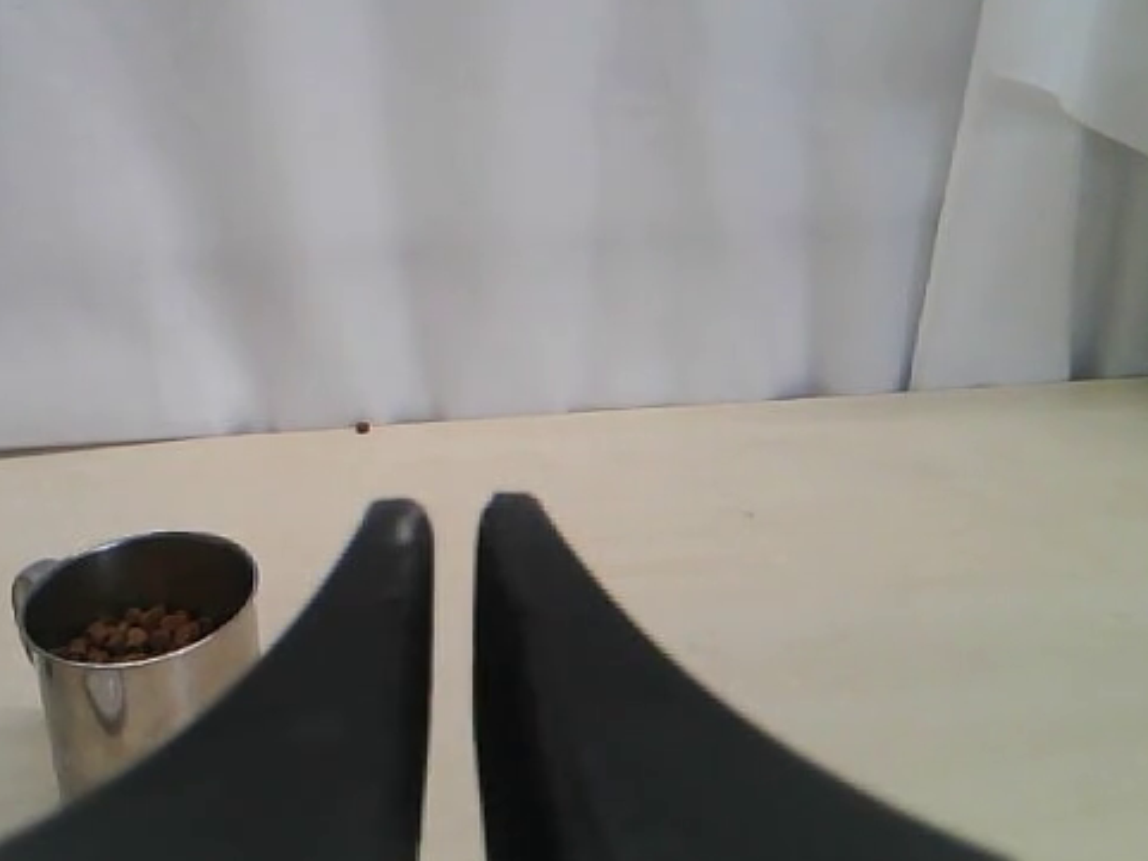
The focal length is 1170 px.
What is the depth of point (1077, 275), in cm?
74.0
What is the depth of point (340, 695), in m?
0.077
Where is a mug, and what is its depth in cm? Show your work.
Position in the image: (110, 711)
Edge pixels: (39, 682), (257, 626)
Size in the image = √((257 - 39)² + (682 - 626)²) = 225 px
Physical size ≈ 7.3 cm
Depth = focal length · physical size / size in the image = 1170 · 7.3 / 225 = 38.0 cm
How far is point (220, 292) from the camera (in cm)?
69.3
